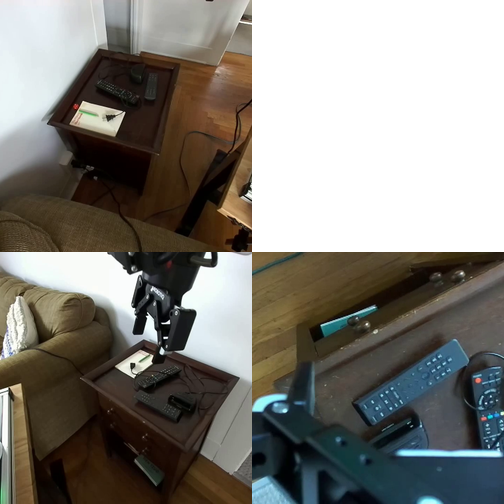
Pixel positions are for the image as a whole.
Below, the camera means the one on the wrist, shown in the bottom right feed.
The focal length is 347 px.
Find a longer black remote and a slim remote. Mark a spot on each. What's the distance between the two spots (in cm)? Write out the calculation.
Longer black remote: pixel (491, 404), depth ≈ 53.2 cm
Slim remote: pixel (413, 381), depth ≈ 51.3 cm
Offset in the image plane ≈ 12.9 cm
Depth offset = 53.2 − 51.3 = 1.9 cm
Total distance = √(offset in the image plane² + depth offset²) = √(12.9² + 1.9²) = 13.0 cm
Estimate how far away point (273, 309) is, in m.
1.158
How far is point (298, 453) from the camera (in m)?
0.098
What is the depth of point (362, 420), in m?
0.536
